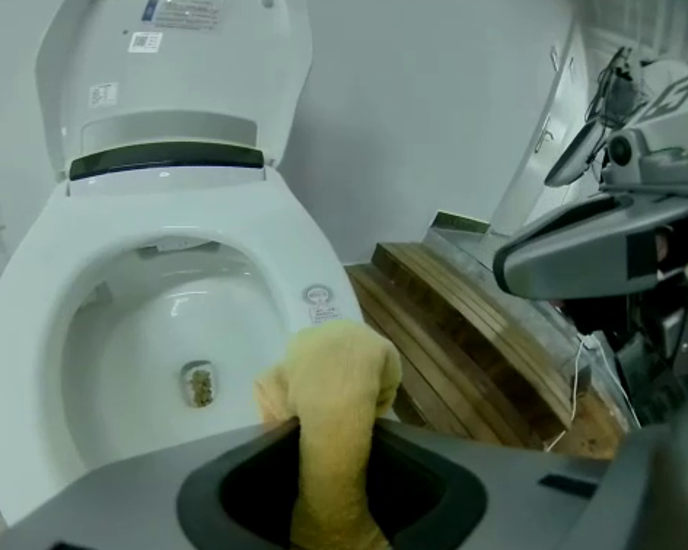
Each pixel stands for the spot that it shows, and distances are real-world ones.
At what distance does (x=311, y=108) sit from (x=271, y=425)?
27.82 inches

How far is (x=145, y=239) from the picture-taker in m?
0.214

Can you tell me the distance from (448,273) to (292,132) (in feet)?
2.678

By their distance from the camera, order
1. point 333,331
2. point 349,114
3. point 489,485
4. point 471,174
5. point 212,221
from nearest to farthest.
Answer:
1. point 489,485
2. point 333,331
3. point 212,221
4. point 349,114
5. point 471,174

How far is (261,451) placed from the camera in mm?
55

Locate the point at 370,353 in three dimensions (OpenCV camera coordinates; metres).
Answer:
(0.012, 0.035, 0.093)

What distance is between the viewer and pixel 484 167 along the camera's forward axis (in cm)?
113.6

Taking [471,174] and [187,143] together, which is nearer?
[187,143]

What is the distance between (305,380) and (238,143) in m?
0.410

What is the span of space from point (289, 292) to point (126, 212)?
0.808 ft

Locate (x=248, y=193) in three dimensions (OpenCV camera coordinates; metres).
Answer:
(-0.138, -0.125, 0.305)

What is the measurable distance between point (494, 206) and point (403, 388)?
158.0cm

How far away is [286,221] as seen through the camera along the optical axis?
28.2 centimetres

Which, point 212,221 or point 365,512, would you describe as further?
point 212,221

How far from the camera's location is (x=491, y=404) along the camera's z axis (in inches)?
21.44

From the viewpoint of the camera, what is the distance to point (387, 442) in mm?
67

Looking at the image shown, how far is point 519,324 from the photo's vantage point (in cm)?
78.4

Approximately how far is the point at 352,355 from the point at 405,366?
588 millimetres

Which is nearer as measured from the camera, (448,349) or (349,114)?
(349,114)

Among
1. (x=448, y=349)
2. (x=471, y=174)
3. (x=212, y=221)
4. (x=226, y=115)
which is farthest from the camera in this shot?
(x=471, y=174)

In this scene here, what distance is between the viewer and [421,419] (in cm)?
47.4

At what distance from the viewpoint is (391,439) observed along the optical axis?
0.222ft

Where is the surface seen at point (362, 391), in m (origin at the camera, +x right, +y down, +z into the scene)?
(0.008, 0.046, 0.080)
